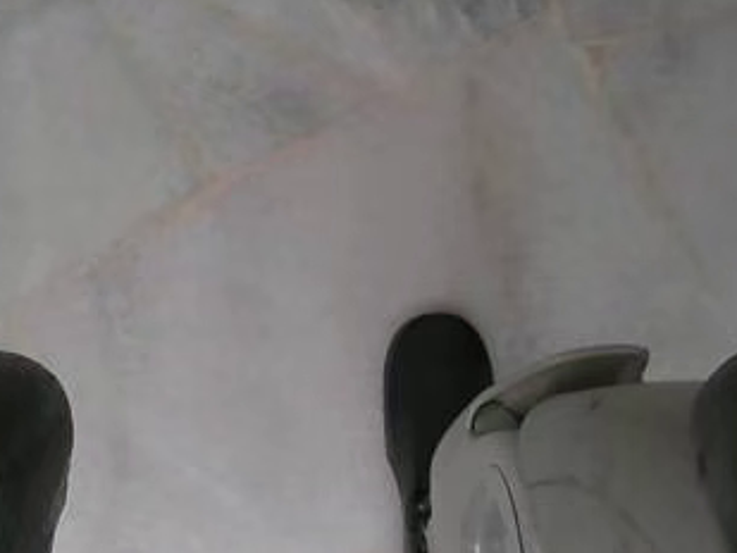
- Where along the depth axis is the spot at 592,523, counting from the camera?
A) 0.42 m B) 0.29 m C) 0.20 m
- C) 0.20 m
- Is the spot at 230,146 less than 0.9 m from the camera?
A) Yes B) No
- A) Yes
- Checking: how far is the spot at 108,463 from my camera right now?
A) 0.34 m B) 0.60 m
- B) 0.60 m
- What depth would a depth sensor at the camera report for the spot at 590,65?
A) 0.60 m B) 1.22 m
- A) 0.60 m
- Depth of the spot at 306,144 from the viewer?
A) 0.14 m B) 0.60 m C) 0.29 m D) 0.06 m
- B) 0.60 m
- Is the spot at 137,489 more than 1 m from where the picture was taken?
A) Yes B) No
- B) No
